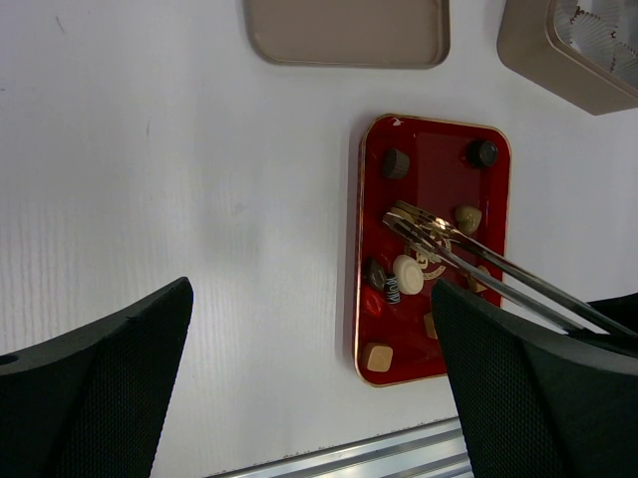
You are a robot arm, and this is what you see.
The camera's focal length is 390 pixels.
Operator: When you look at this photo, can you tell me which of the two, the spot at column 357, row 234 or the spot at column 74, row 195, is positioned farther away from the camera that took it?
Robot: the spot at column 357, row 234
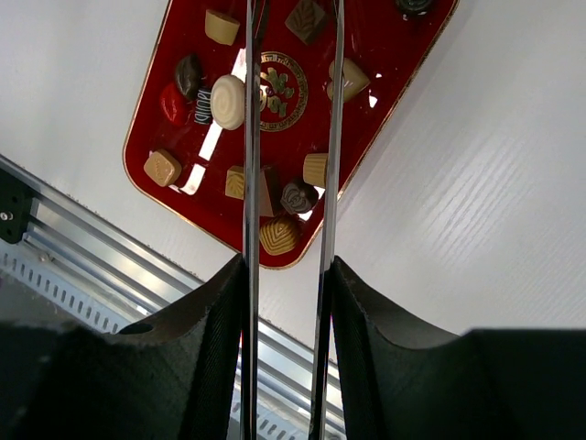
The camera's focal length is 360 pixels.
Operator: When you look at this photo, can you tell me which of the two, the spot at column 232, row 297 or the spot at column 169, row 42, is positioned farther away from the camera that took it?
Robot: the spot at column 169, row 42
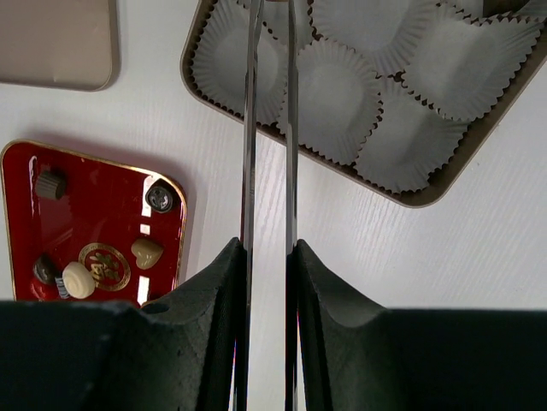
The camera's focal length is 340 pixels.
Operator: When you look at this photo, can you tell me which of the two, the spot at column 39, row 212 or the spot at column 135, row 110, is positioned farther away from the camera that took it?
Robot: the spot at column 39, row 212
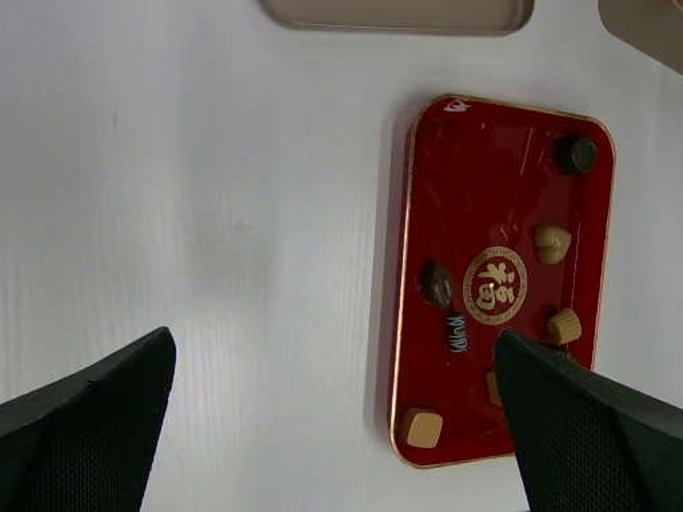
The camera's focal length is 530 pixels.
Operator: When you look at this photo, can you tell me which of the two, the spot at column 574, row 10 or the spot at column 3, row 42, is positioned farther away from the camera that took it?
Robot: the spot at column 574, row 10
